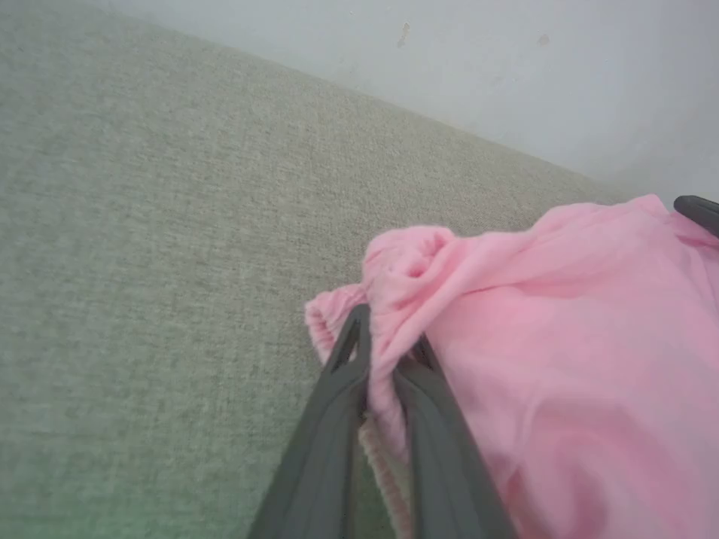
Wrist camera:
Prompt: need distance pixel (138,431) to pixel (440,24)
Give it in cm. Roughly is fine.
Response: A straight line from pixel (138,431) to pixel (440,24) would be 36 centimeters long.

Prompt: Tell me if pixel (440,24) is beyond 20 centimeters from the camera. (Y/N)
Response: Y

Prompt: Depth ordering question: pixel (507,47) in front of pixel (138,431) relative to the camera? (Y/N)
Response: N

